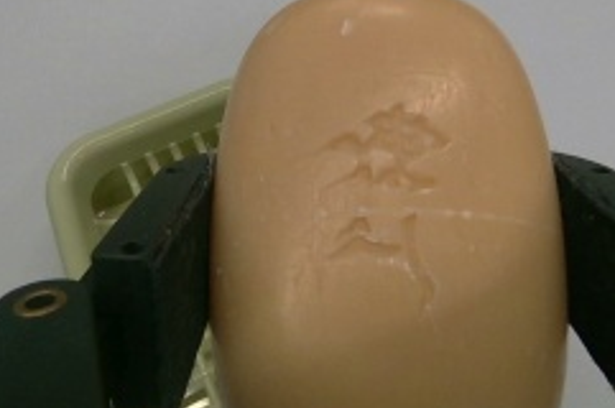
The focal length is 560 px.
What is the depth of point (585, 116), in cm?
22.1
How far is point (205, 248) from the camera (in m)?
0.085
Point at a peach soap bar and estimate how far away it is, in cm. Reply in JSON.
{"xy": [386, 281], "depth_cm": 7.3}
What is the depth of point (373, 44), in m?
0.085
